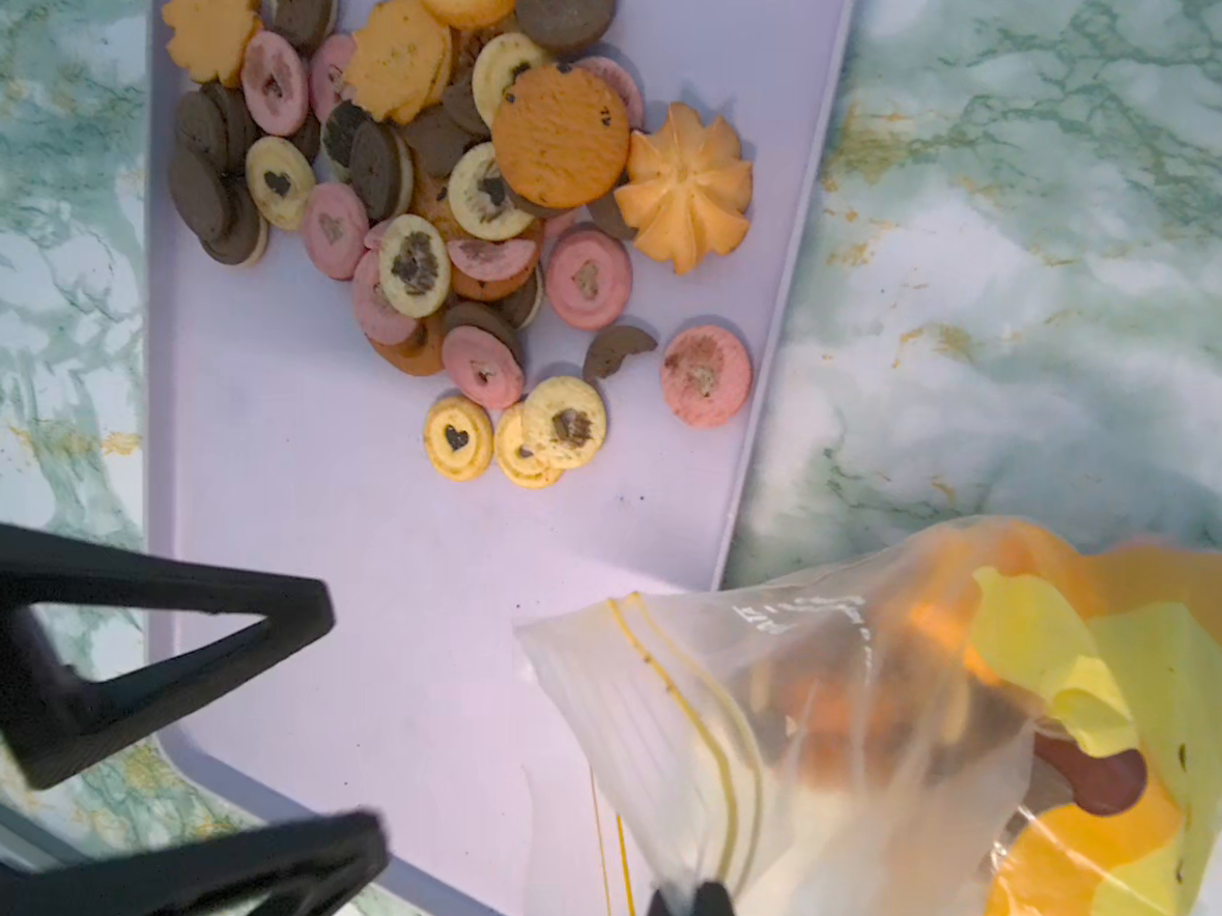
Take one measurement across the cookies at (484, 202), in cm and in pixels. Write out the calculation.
True size ≈ 3.1 cm
Edges: (460, 158), (506, 241)
Size in pixels = √((506 − 460)² + (241 − 158)²) = 95 px
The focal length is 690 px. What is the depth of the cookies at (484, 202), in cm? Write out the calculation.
Depth = focal length × true size / size in pixels = 690 × 3.1 / 95 = 22.5 cm
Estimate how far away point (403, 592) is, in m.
0.285
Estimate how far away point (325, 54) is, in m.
0.254
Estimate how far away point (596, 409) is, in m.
0.240
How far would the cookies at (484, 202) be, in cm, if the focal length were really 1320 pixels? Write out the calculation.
Depth = focal length × true size / size in pixels = 1320 × 3.1 / 95 = 43.1 cm
